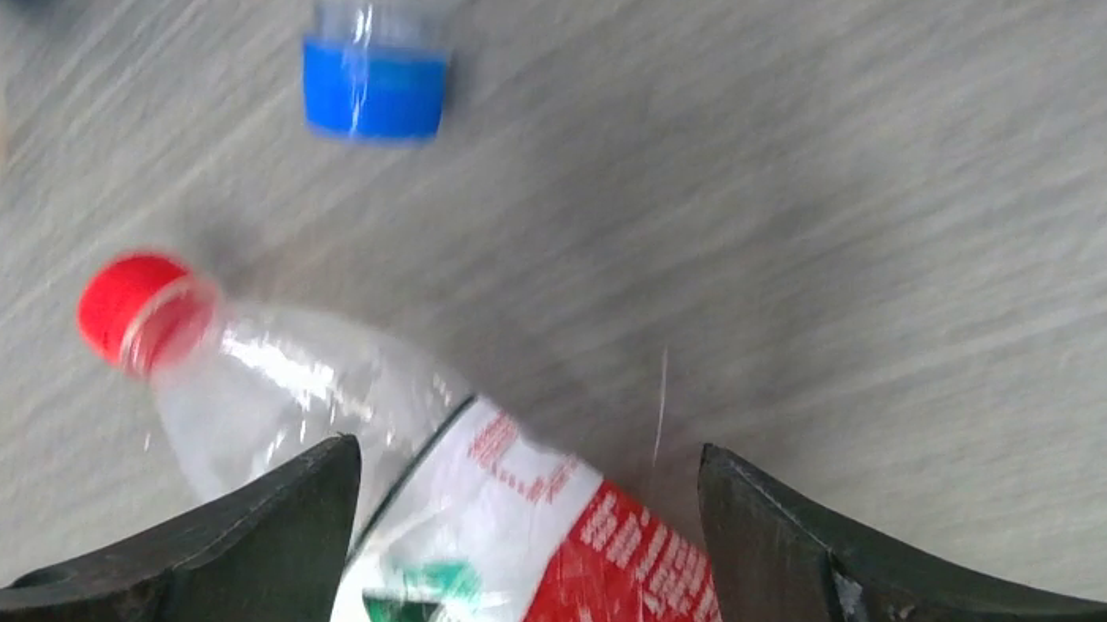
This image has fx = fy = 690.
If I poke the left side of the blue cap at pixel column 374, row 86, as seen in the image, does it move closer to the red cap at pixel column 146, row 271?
no
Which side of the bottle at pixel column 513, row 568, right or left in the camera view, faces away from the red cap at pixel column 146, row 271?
right
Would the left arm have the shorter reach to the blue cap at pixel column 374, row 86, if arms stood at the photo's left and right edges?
yes
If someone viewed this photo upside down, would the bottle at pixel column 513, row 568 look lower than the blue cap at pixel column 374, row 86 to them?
no
